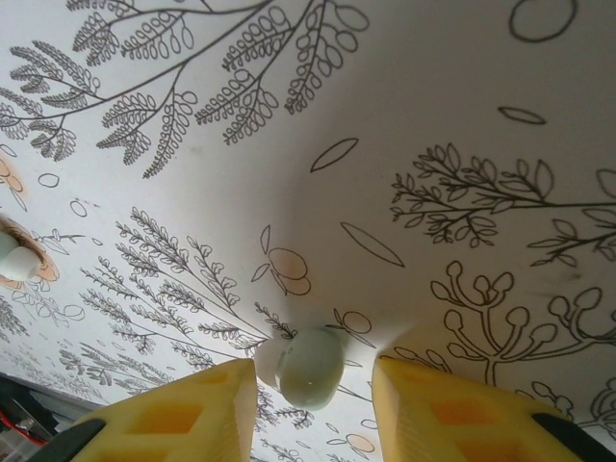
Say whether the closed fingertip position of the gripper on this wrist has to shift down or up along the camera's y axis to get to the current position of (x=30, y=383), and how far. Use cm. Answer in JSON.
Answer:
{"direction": "down", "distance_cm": 8.0}

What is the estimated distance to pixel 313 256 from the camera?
0.08 meters

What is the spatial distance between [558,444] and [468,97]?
0.171 feet

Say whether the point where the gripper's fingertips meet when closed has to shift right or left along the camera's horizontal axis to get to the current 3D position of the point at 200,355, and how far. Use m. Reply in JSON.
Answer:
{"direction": "left", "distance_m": 0.039}

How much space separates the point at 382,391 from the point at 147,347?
0.333 feet

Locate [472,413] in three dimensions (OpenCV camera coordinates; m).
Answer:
(0.031, 0.035, 0.071)

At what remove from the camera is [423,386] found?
0.07m

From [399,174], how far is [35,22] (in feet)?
0.26

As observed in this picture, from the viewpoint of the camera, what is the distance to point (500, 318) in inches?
2.67

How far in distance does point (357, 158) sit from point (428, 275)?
2.6cm

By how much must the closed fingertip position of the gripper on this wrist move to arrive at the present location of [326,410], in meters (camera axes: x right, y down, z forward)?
(0.004, 0.019, 0.020)

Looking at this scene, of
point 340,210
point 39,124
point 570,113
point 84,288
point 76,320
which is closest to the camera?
point 570,113

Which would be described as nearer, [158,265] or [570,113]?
[570,113]

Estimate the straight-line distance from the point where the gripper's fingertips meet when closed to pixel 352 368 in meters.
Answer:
0.01

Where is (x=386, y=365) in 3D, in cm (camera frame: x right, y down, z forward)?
(1.7, 3.0, 8.4)

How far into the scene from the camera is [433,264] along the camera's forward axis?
0.221 feet

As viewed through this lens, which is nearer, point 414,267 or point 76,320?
point 414,267

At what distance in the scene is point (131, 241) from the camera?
4.19 inches

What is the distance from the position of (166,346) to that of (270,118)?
4.17 inches

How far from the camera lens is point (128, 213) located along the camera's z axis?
9.9cm

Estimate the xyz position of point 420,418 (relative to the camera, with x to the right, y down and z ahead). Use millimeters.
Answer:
(19, 32, 63)

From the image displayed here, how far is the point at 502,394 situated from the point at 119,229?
101 millimetres

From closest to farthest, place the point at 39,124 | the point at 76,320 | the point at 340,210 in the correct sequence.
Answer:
the point at 340,210 → the point at 39,124 → the point at 76,320

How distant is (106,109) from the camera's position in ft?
0.26

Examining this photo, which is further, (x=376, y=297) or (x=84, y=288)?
(x=84, y=288)

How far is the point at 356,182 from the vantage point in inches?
2.55

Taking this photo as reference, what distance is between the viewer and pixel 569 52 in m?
0.04
